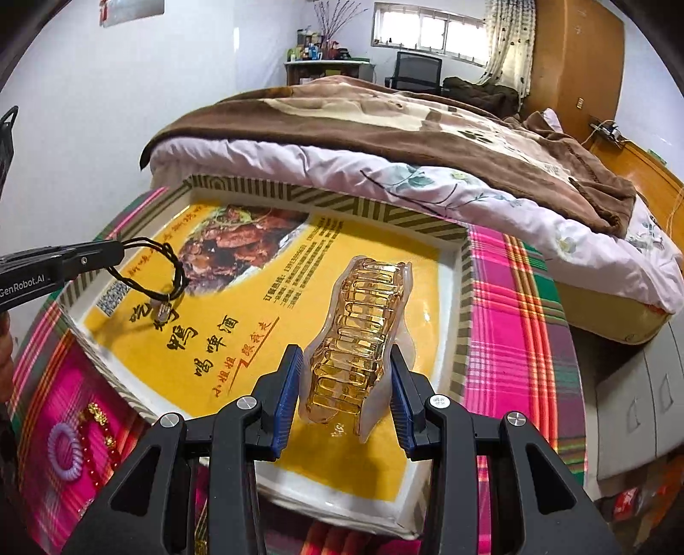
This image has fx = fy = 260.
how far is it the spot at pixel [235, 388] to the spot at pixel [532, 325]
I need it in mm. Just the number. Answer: 238
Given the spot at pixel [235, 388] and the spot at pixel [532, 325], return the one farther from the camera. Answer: spot at pixel [532, 325]
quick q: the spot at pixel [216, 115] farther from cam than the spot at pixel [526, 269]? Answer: yes
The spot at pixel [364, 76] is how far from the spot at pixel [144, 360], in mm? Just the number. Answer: 2601
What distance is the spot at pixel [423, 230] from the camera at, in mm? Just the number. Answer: 226
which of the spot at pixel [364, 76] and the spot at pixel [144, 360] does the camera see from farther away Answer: spot at pixel [364, 76]
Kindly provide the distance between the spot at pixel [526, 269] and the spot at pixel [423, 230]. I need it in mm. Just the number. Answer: 127
